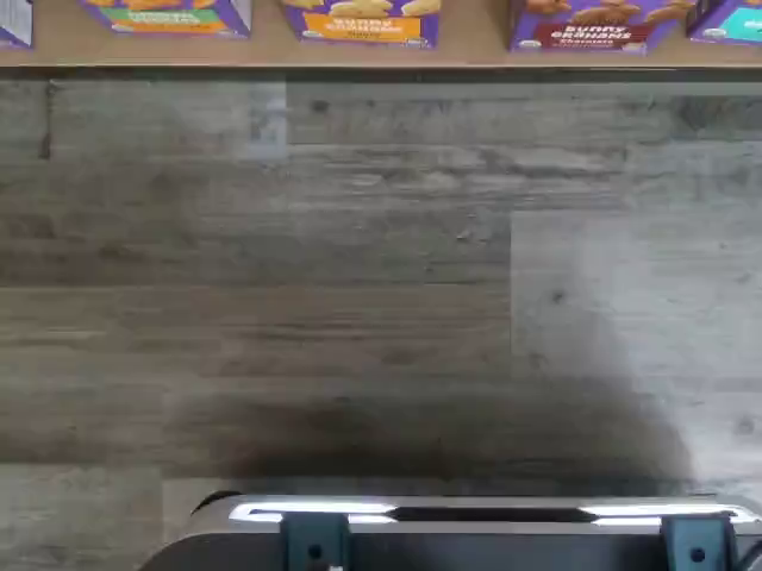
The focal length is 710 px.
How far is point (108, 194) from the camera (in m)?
0.801
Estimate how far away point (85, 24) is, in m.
0.723
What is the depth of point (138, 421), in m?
0.802
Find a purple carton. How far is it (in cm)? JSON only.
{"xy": [400, 23], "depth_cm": 65.3}
